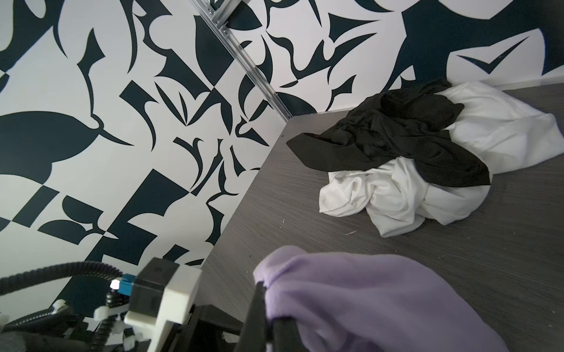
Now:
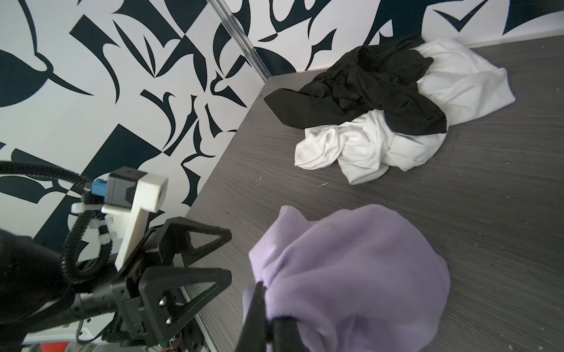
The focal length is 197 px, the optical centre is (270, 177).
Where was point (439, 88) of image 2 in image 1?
[475, 136]
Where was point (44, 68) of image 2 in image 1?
[97, 126]
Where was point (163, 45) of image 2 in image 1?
[195, 98]
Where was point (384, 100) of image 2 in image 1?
[413, 148]
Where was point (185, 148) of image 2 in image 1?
[211, 188]
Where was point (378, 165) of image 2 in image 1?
[412, 218]
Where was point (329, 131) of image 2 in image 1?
[355, 179]
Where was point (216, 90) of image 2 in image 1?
[240, 132]
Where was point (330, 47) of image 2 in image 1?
[350, 91]
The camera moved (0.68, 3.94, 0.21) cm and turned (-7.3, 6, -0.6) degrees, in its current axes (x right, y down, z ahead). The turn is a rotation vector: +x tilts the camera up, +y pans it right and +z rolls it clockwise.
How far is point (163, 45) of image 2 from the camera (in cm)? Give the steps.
Same point in image 1: (195, 98)
Lens distortion: small, but non-square pixels can throw off triangulation
Estimated depth ≈ 59.5 cm
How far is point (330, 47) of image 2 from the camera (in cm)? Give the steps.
Same point in image 1: (350, 91)
Lens distortion: small, but non-square pixels can throw off triangulation
Estimated depth ≈ 57.8 cm
